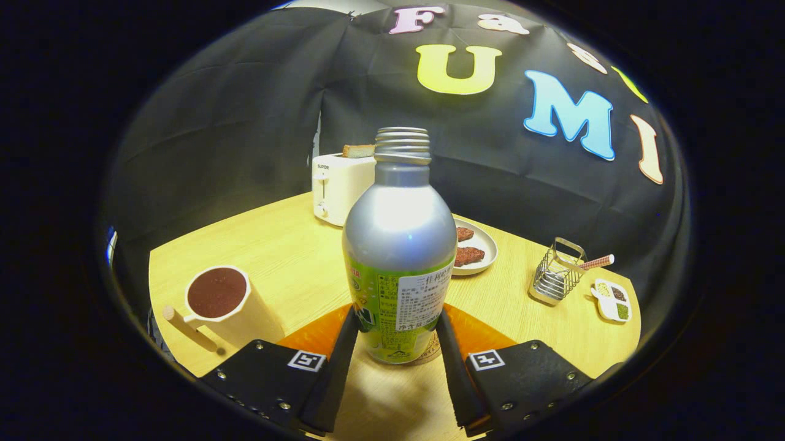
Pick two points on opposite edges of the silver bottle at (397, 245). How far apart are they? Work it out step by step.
Actual size ≈ 5.3 cm
Endpoints: (345, 252), (457, 238)
Size in the image = √((457 − 345)² + (252 − 238)²) = 113 px
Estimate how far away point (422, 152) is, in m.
0.084
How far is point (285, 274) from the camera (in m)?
0.300
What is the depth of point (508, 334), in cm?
20.7
